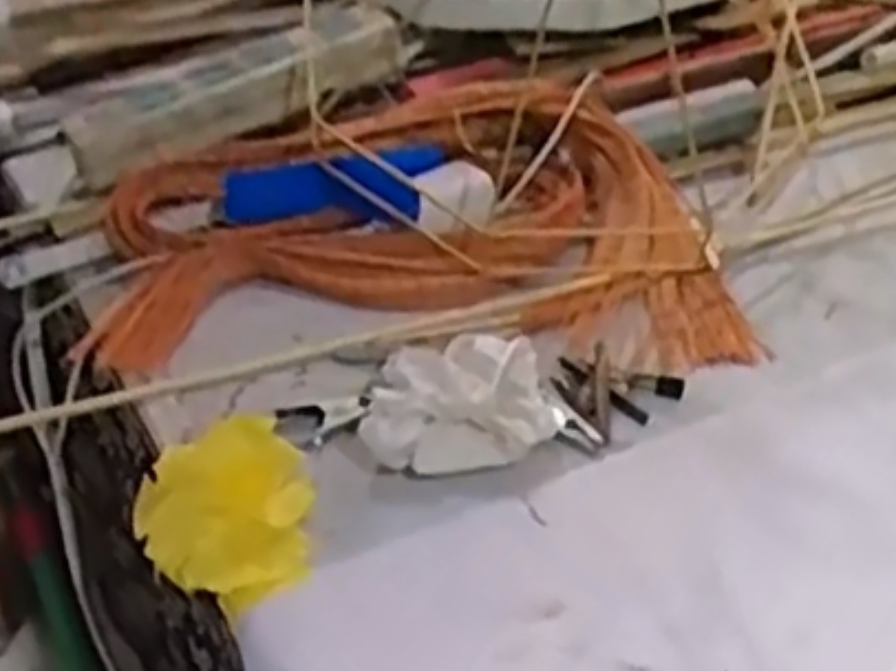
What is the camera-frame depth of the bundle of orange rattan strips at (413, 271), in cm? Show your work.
Edges: (76, 353), (767, 348)
Actual span across the view: about 41.9 cm
Apparent span = sqrt((767 - 76)^2 + (353 - 348)^2) = 691 px
Focal length: about 1320 px
Distance from the camera = focal length * actual span / apparent span = 1320 * 41.9 / 691 = 80.0 cm
